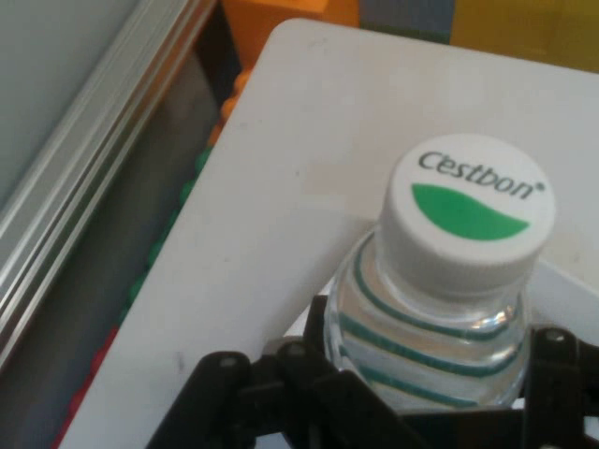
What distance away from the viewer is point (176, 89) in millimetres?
874

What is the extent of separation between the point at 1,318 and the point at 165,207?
0.369 metres

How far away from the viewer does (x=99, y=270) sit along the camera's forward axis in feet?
2.327

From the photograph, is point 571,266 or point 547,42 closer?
point 571,266

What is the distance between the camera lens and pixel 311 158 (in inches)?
21.28

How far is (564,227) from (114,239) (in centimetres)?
53.0

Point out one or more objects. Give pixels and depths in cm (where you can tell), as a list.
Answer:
- cap (471, 207)
- black linkage (281, 393): 12.5 cm

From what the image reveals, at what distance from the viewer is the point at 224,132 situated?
564mm

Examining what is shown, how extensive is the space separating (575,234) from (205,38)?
2.086 ft

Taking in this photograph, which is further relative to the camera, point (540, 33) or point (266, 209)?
point (540, 33)

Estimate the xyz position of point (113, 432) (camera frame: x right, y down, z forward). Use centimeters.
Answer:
(-14.3, 16.0, 43.8)

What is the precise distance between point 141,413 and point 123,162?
0.342 metres

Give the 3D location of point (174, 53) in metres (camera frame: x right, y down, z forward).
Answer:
(-0.160, -0.218, 0.728)

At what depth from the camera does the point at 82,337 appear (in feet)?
2.329

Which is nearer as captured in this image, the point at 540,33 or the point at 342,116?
the point at 342,116

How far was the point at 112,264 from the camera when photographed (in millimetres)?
750

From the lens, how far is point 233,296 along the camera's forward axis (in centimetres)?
48.1

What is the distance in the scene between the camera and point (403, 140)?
0.540 m
